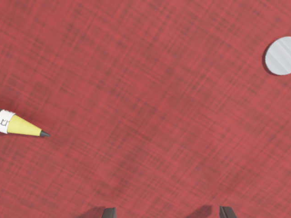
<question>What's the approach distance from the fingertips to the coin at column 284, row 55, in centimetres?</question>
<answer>0.5 centimetres</answer>
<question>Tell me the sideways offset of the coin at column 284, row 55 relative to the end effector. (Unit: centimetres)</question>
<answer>right 6.3 centimetres</answer>
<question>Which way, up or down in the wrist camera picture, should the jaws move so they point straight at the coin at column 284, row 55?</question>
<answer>up</answer>
